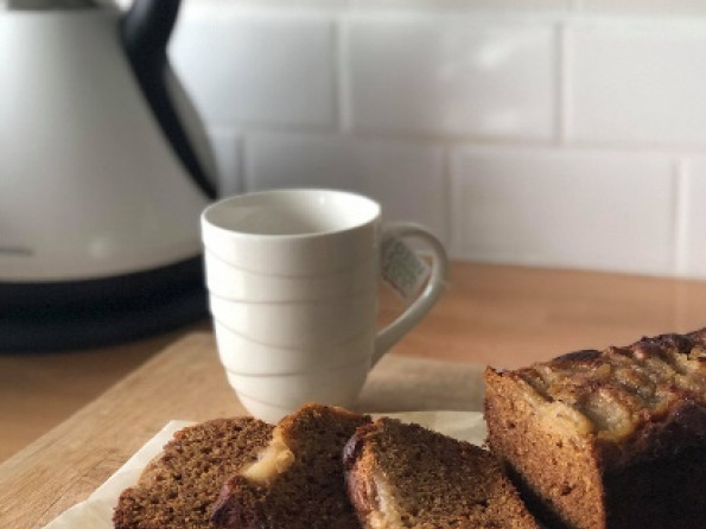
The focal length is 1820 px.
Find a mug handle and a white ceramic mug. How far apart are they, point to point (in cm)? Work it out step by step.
Mug handle: at (425, 293), depth ≈ 87.9 cm
White ceramic mug: at (303, 294), depth ≈ 80.3 cm
Gap across the image ≈ 5.2 cm
Depth gap = 87.9 - 80.3 = 7.6 cm
Total distance = √(gap across the image² + depth gap²) = √(5.2² + 7.6²) = 9.2 cm
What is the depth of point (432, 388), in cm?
88.7
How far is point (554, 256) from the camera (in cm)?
104.1
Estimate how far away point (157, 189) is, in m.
0.918
